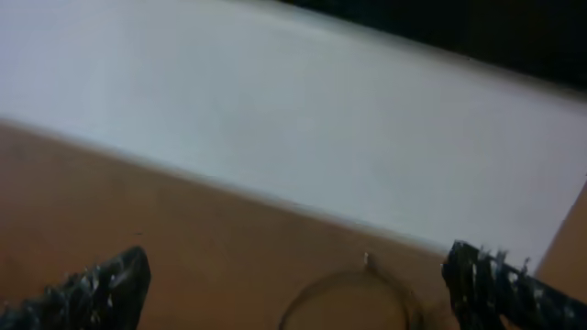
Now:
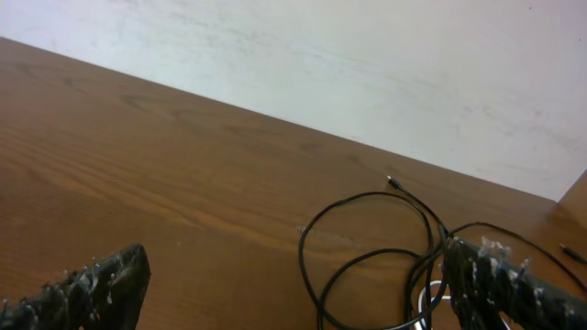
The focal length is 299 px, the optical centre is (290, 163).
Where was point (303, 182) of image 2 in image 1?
[282, 266]
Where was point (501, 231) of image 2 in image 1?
hidden
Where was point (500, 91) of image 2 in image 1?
[461, 174]
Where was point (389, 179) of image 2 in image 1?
[366, 256]
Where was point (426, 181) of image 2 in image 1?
[403, 260]
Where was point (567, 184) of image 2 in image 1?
[535, 259]
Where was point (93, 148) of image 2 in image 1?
[76, 236]
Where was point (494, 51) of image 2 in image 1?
[451, 141]
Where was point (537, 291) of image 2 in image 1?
on the gripper
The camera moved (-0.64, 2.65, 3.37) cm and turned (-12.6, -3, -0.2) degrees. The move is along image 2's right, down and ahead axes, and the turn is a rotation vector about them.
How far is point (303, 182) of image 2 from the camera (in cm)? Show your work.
Match in image 1: (282, 266)
Lens distortion: small
Corrected for the turn = (282, 266) rotated by (12.6, 3, 0.2) degrees = (297, 197)
Shift in y = 197 - 182 = 15 px
Pixels from centre = 197 - 163 = 34 px
Depth = (focal length × move down - pixels from centre × move ahead) / shift = (299 × 2.65 - 34 × 3.37) / 15 = (792.35 - 114.58) / 15 = 677.77 / 15 = 45.2 cm
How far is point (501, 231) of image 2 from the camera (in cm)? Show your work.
Match in image 1: hidden, so can't triangulate
Estimated depth ≈ 46.6 cm
